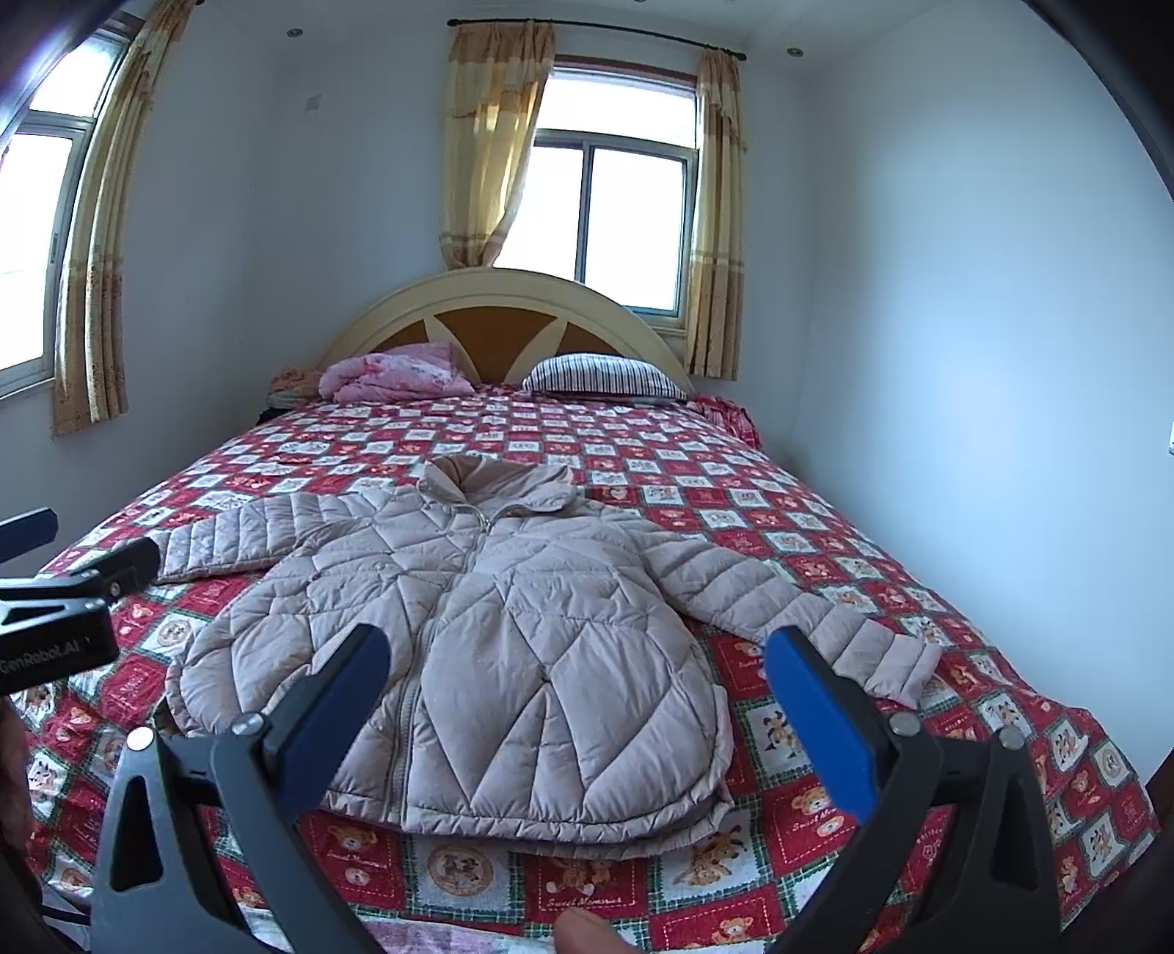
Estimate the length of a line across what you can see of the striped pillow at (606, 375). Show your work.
Real size ≈ 53.3 cm
Edges: (531, 371), (670, 379)
Size in the image = √((670 − 531)² + (379 − 371)²) = 139 px
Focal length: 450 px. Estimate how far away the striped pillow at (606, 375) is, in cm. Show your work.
Depth = focal length × real size / size in the image = 450 × 53.3 / 139 = 172.6 cm
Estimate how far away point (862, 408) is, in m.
1.610
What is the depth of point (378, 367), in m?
1.505
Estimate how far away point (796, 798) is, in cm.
25.5
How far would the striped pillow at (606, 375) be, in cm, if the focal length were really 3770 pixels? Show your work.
Depth = focal length × real size / size in the image = 3770 × 53.3 / 139 = 1445.6 cm
